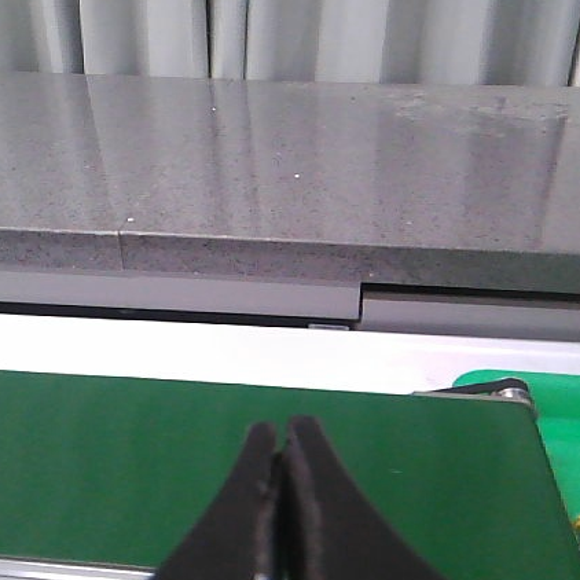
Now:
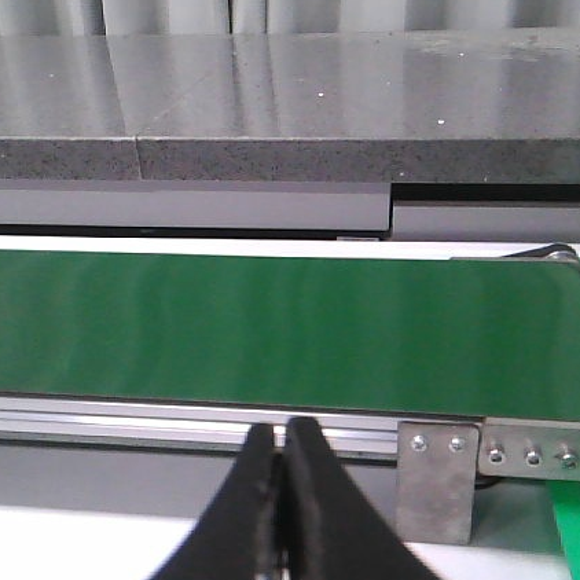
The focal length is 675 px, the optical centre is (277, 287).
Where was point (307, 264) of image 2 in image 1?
[279, 395]
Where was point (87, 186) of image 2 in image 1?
[69, 271]
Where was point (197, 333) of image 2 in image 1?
[176, 482]
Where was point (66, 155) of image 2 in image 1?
[50, 246]
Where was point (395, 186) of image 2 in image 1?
[364, 284]
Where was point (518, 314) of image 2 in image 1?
[470, 465]
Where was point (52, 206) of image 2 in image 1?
[35, 288]
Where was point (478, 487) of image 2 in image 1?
out of view
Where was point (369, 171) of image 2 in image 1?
[340, 270]
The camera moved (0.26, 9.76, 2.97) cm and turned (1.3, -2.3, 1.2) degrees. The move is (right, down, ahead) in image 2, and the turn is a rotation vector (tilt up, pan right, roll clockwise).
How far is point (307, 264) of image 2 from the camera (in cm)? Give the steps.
In image 1: (279, 395)
Lens distortion: small
Without the rotation = (279, 395) rotated by (-1.3, 2.3, -1.2) degrees = (309, 411)
Parallax in y = 411 - 264 = 147 px
Pixels from centre = 411 - 287 = 124 px
Depth = (focal length * move down - pixels from centre * move ahead) / parallax = (675 * 9.76 - 124 * 2.97) / 147 = (6588 - 368.28) / 147 = 6219.72 / 147 = 42.3 cm
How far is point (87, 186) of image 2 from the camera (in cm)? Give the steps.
In image 1: (69, 271)
Lens distortion: small
Without the rotation = (69, 271) rotated by (-1.3, 2.3, -1.2) degrees = (98, 290)
Parallax in y = 290 - 186 = 104 px
Pixels from centre = 290 - 287 = 3 px
Depth = (focal length * move down - pixels from centre * move ahead) / parallax = (675 * 9.76 - 3 * 2.97) / 104 = (6588 - 8.91) / 104 = 6579.09 / 104 = 63.3 cm
